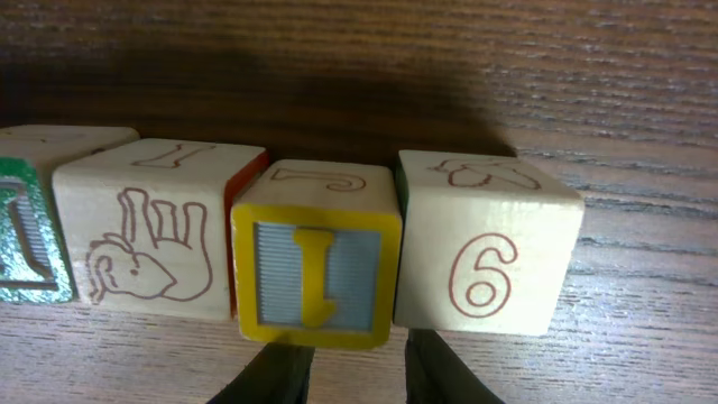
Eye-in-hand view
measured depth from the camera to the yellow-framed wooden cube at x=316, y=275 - 6.6 centimeters.
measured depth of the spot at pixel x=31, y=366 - 12.0 centimeters.
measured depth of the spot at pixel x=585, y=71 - 8.2 centimeters.
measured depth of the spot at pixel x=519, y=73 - 8.3 centimeters.
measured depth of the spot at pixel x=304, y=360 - 8.9 centimeters.
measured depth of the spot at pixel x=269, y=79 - 8.5 centimeters.
